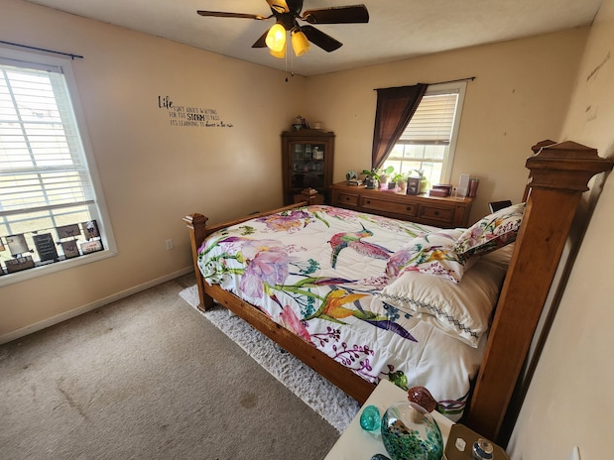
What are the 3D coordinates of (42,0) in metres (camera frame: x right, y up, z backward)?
(-1.86, 1.61, -1.79)

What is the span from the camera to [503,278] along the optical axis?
1327 mm

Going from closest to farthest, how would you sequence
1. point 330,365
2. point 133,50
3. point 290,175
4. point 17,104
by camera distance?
point 330,365 < point 17,104 < point 133,50 < point 290,175

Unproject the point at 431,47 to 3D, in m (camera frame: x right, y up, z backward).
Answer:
(1.30, 1.90, -2.63)

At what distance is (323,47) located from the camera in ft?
6.63

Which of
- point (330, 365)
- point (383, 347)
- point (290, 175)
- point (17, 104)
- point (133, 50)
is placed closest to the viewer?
point (383, 347)

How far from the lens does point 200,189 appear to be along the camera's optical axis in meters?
3.08

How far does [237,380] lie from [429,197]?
265 cm

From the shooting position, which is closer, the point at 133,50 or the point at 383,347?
the point at 383,347

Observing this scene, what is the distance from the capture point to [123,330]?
217 cm

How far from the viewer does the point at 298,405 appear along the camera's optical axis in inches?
61.0

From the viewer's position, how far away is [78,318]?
2315 millimetres

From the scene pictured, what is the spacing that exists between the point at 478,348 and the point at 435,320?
0.18 m

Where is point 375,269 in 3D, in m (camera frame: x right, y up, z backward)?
(0.46, -0.26, -1.70)

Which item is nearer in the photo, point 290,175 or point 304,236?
point 304,236

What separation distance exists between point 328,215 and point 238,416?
187 cm

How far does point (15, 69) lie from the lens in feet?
6.02

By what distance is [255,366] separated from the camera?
5.94 ft

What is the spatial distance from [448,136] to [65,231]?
13.1ft

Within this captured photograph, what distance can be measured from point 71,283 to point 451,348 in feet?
9.77

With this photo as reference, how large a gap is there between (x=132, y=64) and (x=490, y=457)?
11.4 feet

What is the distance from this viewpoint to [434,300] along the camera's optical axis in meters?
1.13

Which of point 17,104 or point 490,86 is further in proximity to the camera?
point 490,86
